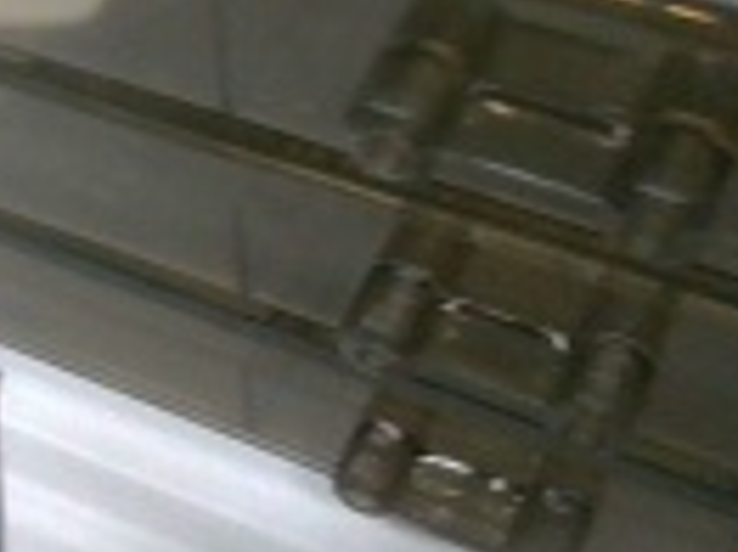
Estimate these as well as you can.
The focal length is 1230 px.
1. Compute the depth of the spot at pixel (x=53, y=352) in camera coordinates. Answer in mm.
~196 mm
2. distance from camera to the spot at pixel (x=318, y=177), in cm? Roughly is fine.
~14 cm
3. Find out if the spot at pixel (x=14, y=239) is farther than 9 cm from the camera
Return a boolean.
True
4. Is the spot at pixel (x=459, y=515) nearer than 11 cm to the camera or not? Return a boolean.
False
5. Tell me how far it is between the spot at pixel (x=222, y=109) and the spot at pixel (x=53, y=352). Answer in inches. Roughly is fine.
~3 in
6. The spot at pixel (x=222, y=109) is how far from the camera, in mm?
~138 mm
